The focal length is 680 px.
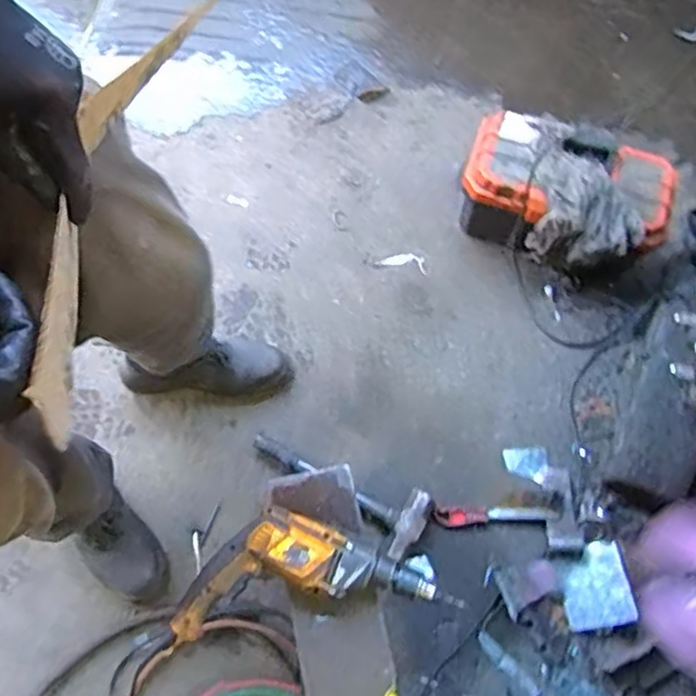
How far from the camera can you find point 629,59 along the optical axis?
1.705m

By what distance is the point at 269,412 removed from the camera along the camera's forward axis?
1.301m

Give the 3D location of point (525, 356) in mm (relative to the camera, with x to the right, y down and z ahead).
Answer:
(365, 17, 1401)

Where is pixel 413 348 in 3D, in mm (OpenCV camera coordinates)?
(133, 1, 1387)

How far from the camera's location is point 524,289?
1.443 metres

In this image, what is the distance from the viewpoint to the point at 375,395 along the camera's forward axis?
1348 millimetres

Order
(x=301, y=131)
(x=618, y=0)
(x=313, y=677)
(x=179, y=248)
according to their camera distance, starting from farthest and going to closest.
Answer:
1. (x=618, y=0)
2. (x=301, y=131)
3. (x=313, y=677)
4. (x=179, y=248)

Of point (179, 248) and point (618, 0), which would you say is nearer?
point (179, 248)

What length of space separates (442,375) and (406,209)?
0.385 meters

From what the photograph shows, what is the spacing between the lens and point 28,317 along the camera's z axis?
1.531ft

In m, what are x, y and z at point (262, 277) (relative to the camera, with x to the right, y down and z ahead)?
(-0.179, -0.147, 1.428)

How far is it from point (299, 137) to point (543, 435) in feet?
2.809

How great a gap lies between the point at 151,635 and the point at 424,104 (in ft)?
4.162

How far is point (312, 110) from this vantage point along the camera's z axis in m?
1.593

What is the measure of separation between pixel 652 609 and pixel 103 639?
938 mm

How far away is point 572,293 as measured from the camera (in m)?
1.437

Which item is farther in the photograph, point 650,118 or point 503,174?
point 650,118

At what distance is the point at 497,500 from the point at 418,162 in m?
0.766

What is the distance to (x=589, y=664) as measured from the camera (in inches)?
46.99

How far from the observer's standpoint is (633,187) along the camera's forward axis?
4.245 ft

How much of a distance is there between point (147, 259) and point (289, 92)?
1079 mm

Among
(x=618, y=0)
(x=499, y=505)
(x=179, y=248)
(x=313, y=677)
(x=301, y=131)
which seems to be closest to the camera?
(x=179, y=248)

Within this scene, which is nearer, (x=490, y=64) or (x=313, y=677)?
(x=313, y=677)
